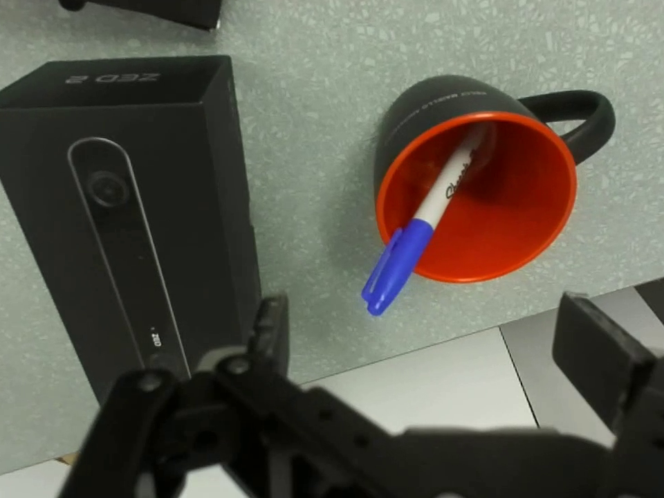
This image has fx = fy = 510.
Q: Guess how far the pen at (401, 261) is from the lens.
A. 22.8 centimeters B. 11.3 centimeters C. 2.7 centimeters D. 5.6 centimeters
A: A
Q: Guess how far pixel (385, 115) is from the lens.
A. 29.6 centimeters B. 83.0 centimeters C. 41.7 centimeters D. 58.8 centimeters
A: A
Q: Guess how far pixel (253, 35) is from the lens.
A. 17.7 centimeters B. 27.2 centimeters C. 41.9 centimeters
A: B
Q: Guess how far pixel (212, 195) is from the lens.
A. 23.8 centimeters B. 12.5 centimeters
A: A
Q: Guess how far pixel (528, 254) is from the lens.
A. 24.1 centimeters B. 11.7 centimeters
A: A
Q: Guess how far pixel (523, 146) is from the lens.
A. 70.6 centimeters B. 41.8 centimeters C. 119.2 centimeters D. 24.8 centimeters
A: D
